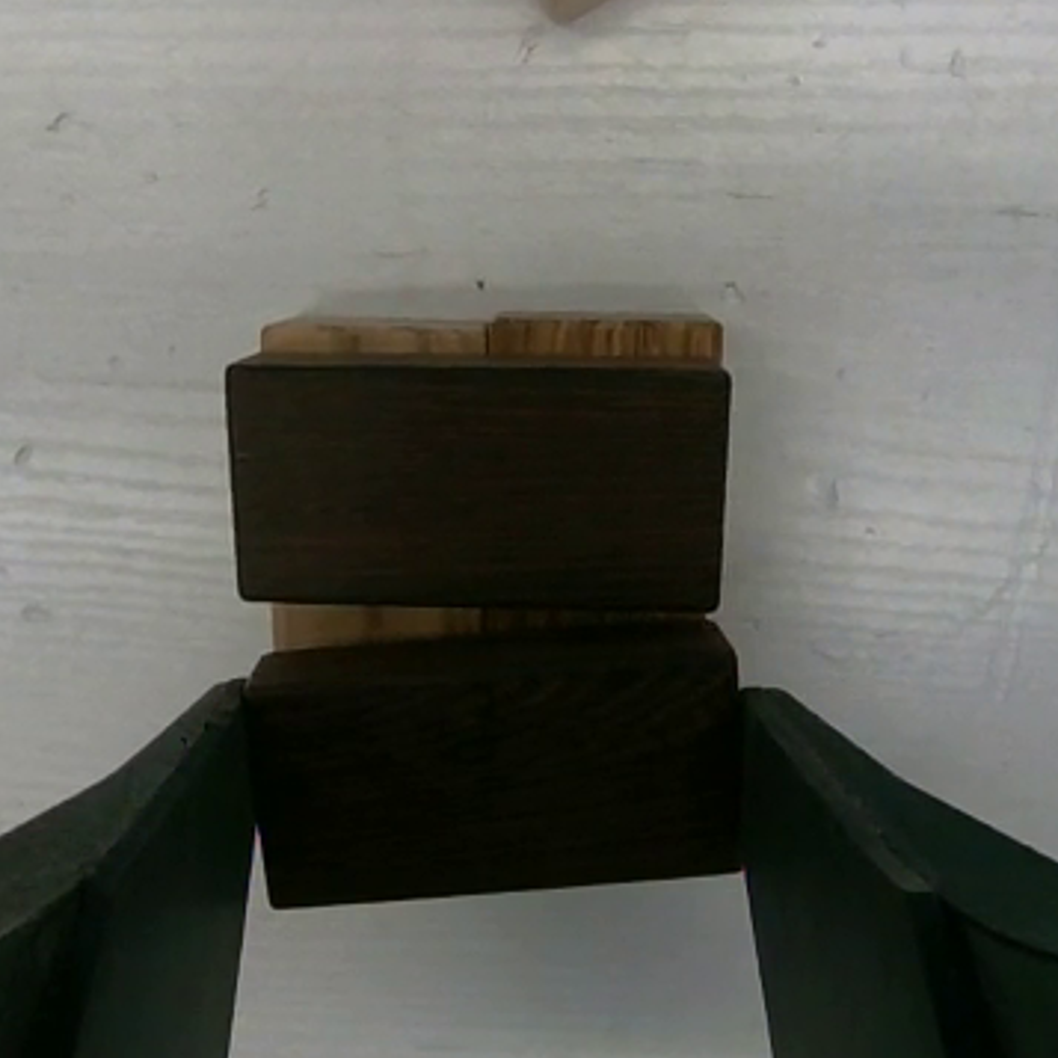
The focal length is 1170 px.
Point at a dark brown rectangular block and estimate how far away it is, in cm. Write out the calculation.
Location: (493, 754)
Endpoints: (485, 629), (507, 891)
Span in the image = sqrt((507 - 485)**2 + (891 - 629)**2) = 263 px
Physical span ~ 3.3 cm
Distance = focal length * physical span / span in the image = 1170 * 3.3 / 263 = 14.7 cm
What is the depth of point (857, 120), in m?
0.150
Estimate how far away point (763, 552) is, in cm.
16.7
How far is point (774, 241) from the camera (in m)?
0.155
